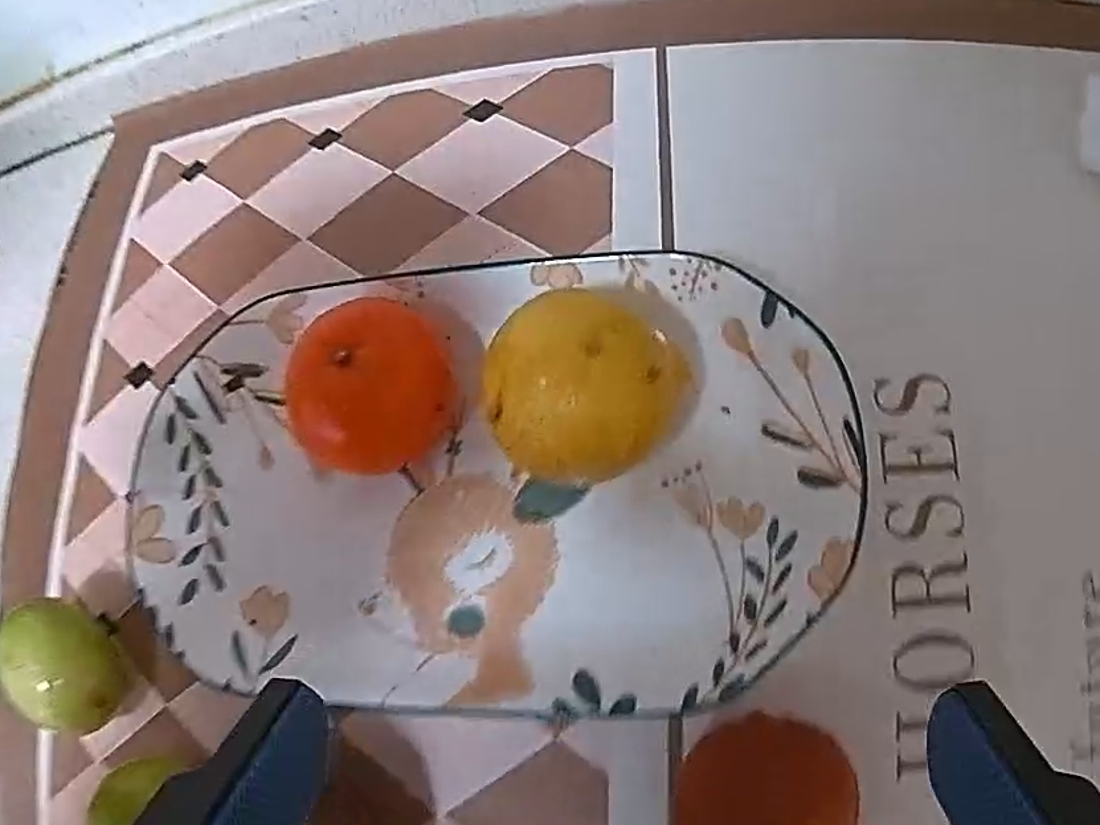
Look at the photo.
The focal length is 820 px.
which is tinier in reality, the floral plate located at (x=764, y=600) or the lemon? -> The lemon
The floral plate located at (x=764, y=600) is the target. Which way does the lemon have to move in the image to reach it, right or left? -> Right
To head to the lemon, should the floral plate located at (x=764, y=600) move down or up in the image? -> Up
